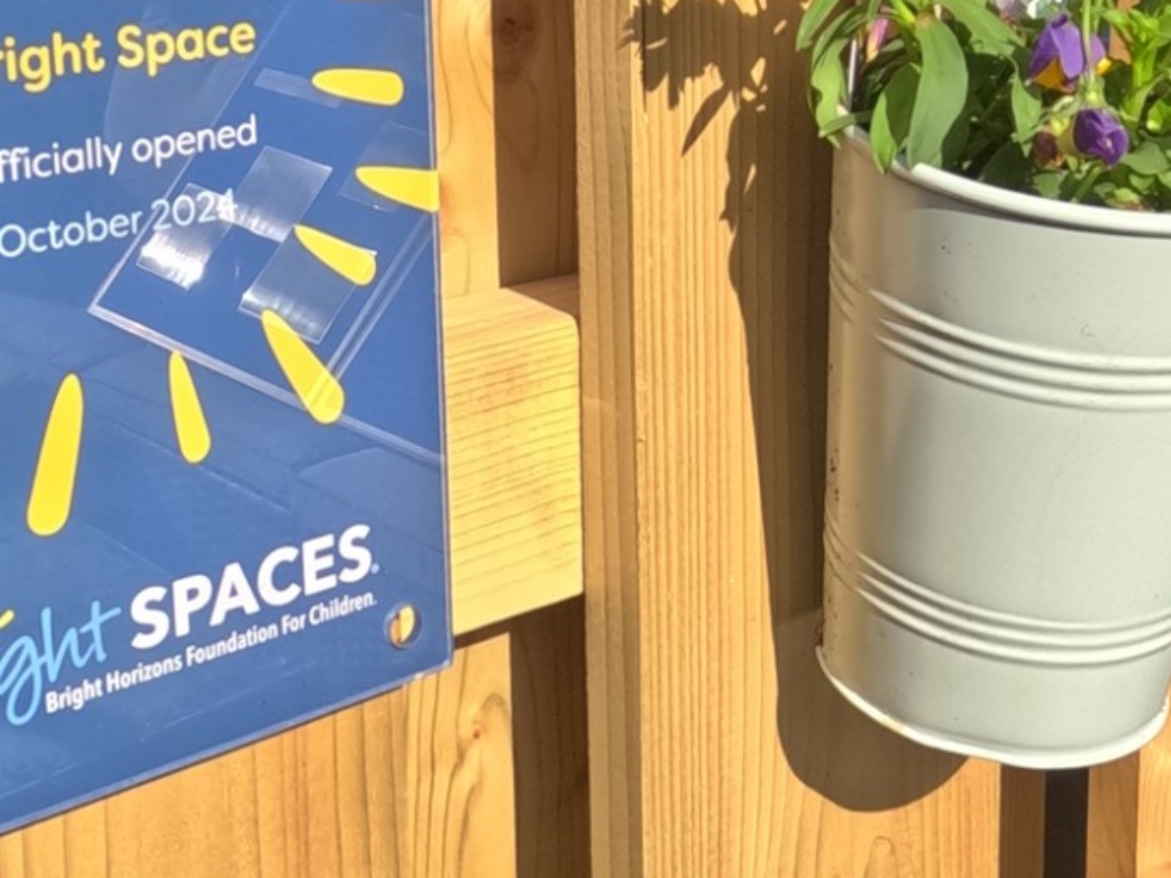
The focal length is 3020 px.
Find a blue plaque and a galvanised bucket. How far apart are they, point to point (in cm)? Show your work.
Blue plaque: at (63, 211), depth ~ 78.6 cm
Galvanised bucket: at (1039, 450), depth ~ 86.3 cm
Offset across the image ~ 27.7 cm
Depth offset = 86.3 - 78.6 = 7.7 cm
Total distance = sqrt(offset across the image**2 + depth offset**2) = sqrt(27.7**2 + 7.7**2) = 28.8 cm
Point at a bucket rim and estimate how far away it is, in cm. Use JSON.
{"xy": [1093, 214], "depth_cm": 82.3}
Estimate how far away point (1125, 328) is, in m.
0.843
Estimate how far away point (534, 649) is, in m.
0.986
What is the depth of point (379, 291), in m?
0.854
